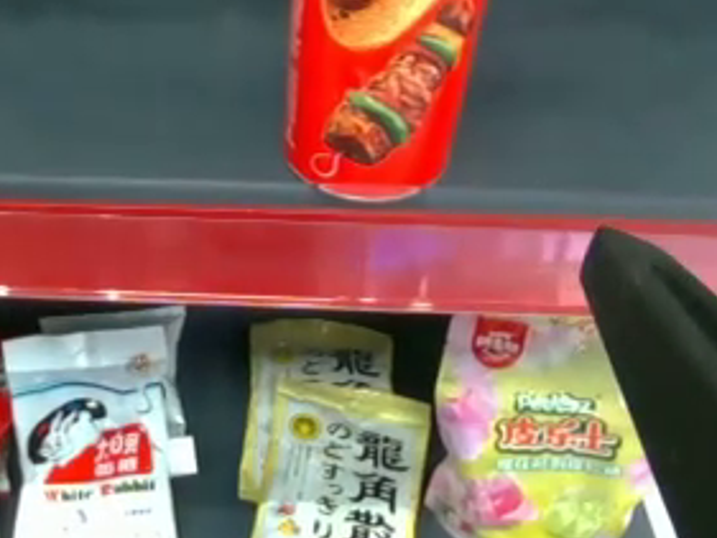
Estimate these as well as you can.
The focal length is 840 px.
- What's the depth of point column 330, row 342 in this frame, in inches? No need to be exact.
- 31 in.
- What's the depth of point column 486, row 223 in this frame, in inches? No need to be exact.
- 13 in.
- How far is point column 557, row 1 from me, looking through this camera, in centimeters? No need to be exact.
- 47 cm.
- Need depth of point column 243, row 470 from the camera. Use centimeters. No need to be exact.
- 69 cm.
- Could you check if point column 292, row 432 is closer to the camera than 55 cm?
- No.
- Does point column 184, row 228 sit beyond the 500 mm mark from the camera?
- No.
